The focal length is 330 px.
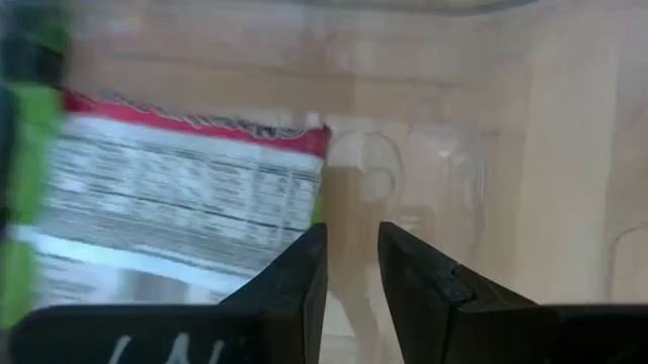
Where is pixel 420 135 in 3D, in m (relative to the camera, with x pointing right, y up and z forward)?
(0.051, 0.027, 0.178)

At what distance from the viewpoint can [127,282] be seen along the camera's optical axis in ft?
0.474

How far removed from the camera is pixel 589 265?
0.175 m

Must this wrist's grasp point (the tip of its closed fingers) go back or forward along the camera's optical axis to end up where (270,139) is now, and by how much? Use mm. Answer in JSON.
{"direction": "forward", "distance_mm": 33}

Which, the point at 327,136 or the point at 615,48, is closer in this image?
the point at 327,136

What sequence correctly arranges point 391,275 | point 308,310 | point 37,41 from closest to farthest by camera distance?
point 308,310 < point 391,275 < point 37,41

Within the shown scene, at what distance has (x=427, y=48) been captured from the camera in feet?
0.584

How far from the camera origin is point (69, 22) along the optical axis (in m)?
0.179

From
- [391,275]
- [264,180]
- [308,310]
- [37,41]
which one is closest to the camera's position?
[308,310]

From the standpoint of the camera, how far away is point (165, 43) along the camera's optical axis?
0.180 metres

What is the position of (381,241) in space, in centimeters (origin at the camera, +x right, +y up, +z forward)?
(1.7, -1.8, 10.6)

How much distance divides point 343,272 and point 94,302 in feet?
0.387

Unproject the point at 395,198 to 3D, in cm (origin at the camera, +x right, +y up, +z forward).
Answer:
(3.7, -0.7, 17.8)

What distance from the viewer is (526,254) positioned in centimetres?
17.6

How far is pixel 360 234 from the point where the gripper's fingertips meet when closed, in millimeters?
69

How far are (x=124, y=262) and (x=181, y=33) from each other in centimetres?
12.4

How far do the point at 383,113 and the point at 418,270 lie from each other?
121mm

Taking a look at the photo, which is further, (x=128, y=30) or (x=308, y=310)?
(x=128, y=30)

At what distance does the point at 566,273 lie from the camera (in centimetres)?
17.5

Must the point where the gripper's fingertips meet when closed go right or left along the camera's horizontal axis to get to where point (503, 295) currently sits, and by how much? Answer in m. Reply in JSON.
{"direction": "right", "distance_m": 0.023}

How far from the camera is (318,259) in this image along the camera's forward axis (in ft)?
0.255

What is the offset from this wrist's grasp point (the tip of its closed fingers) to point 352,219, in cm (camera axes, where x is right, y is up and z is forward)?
(0.4, 0.0, 6.9)

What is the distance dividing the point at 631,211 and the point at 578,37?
0.098 m

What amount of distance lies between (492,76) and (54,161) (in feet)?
0.728

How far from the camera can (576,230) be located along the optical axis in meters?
0.175

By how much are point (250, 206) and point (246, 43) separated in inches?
3.82
